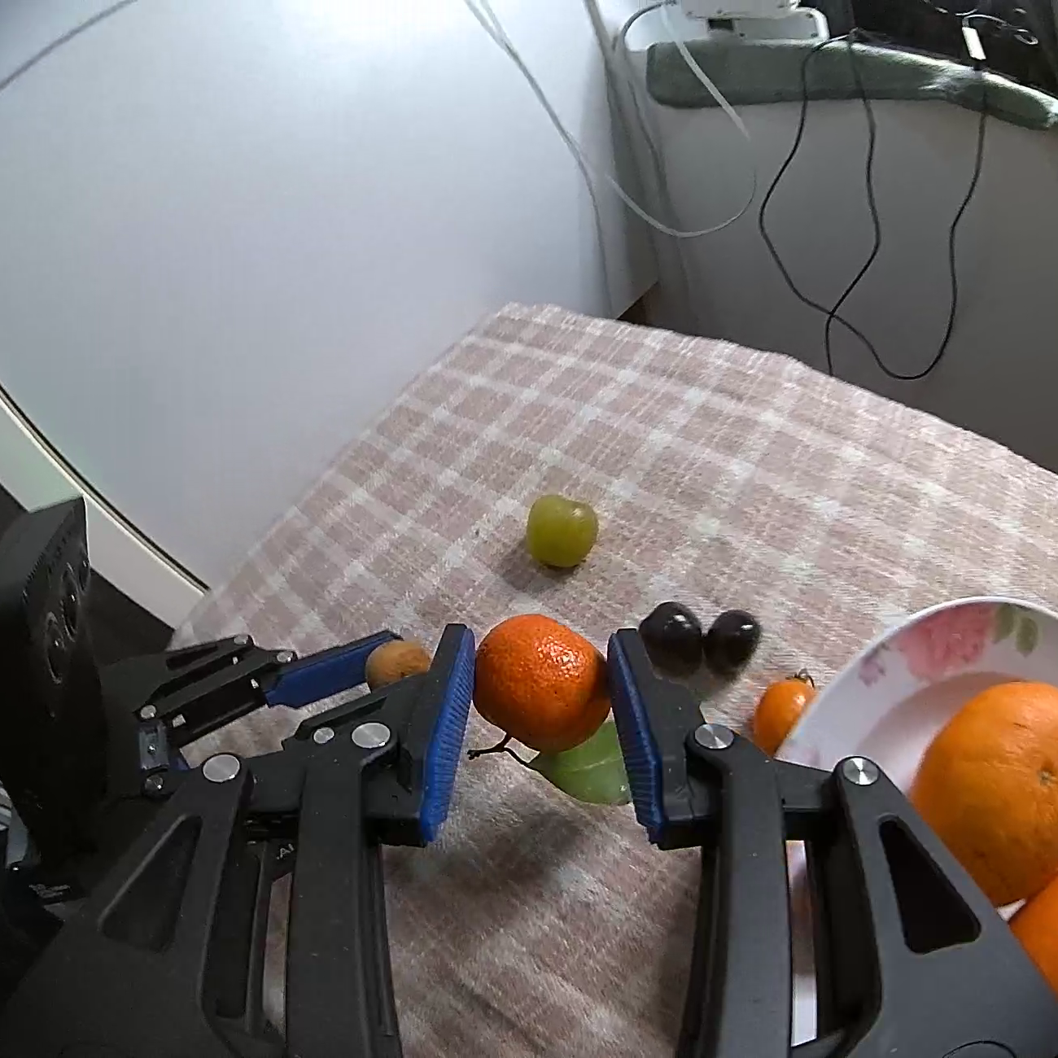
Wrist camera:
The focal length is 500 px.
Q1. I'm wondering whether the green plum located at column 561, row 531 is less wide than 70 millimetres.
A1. yep

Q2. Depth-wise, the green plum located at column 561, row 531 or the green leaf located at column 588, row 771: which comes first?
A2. the green leaf

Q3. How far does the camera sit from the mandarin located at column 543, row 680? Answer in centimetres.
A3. 11.2 centimetres

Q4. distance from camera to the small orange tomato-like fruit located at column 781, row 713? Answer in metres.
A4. 0.145 metres

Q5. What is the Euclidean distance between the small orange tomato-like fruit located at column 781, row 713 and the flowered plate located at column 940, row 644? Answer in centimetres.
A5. 6.4 centimetres

